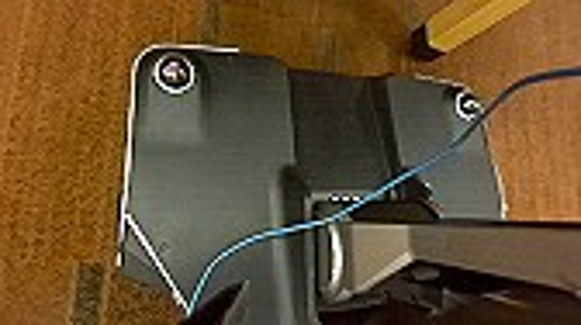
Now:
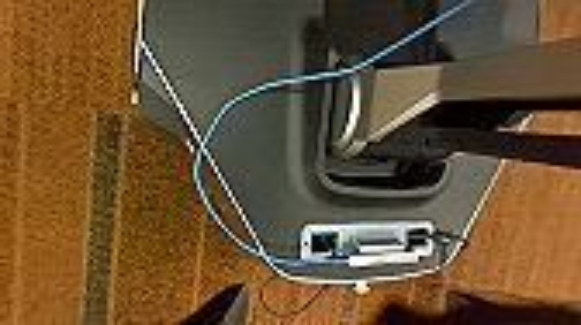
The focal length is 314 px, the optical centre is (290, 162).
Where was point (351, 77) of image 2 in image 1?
[330, 226]
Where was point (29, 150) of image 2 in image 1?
[2, 317]
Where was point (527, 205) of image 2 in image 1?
hidden
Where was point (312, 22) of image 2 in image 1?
[286, 171]
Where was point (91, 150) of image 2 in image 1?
[70, 307]
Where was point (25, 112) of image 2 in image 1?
[1, 274]
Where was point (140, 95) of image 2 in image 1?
[122, 257]
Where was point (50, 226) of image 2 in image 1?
out of view
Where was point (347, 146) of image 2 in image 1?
[337, 293]
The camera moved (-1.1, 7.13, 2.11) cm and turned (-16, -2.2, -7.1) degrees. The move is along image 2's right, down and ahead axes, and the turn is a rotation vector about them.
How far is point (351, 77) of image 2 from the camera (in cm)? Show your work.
In image 1: (330, 226)
Lens distortion: small
Corrected for the turn = (330, 226) rotated by (16, 2.2, 7.1) degrees = (339, 143)
Disparity in y = 143 - 77 = 66 px
Pixels from centre = 143 - 162 = -19 px
Depth = (focal length * move down - pixels from centre * move ahead) / disparity = (314 * 7.13 - (-19) * 2.11) / 66 = (2238.82 - (-40.09)) / 66 = 2278.91 / 66 = 34.5 cm
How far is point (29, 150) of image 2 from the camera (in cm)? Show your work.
In image 1: (2, 317)
Lens distortion: small
Corrected for the turn = (2, 317) rotated by (16, 2.2, 7.1) degrees = (33, 185)
Disparity in y = 185 - 150 = 35 px
Pixels from centre = 185 - 162 = 23 px
Depth = (focal length * move down - pixels from centre * move ahead) / disparity = (314 * 7.13 - 23 * 2.11) / 35 = (2238.82 - 48.53) / 35 = 2190.29 / 35 = 62.6 cm
